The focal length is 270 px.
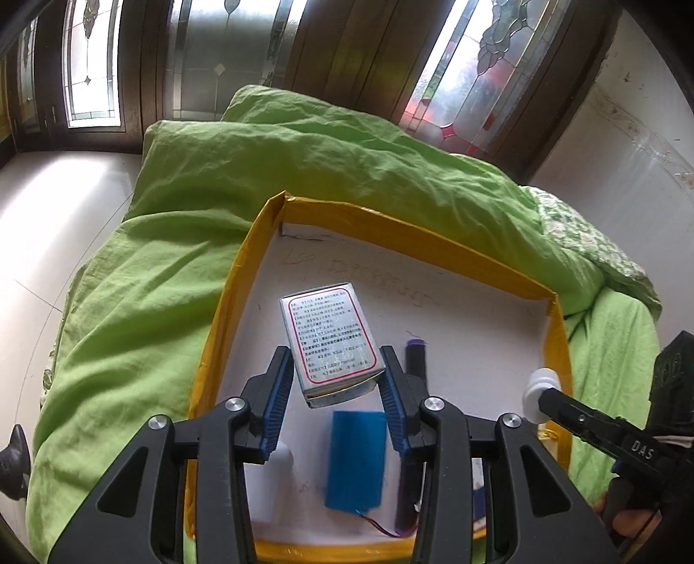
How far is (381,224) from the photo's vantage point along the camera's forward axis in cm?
20.0

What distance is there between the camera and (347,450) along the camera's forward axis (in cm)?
13.2

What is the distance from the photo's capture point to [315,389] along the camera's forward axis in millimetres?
94

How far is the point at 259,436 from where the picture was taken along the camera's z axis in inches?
2.72

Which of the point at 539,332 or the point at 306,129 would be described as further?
the point at 306,129

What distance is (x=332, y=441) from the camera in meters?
0.14

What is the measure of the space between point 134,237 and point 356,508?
24.9 cm

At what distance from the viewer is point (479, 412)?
7.09 inches

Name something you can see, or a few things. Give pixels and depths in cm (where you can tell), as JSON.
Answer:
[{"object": "green quilt", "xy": [174, 269], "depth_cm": 16.3}, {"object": "red-framed label", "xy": [330, 343], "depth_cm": 10.4}, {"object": "pale floor", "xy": [57, 208]}, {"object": "purple cap", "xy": [416, 342], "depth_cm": 18.4}, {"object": "blue battery pack", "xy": [356, 460], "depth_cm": 13.0}]

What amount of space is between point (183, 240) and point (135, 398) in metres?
0.12

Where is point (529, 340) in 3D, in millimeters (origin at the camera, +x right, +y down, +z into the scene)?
(214, 61, 231)

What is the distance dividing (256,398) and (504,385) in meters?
0.22

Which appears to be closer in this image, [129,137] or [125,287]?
[125,287]

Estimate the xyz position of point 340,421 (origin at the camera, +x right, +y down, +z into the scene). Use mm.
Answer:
(4, 80, 142)

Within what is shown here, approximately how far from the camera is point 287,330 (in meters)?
0.10

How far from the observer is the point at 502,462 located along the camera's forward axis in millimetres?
52

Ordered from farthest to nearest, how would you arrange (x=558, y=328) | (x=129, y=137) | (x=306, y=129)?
(x=129, y=137) → (x=306, y=129) → (x=558, y=328)

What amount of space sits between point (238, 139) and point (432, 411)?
22.7 cm
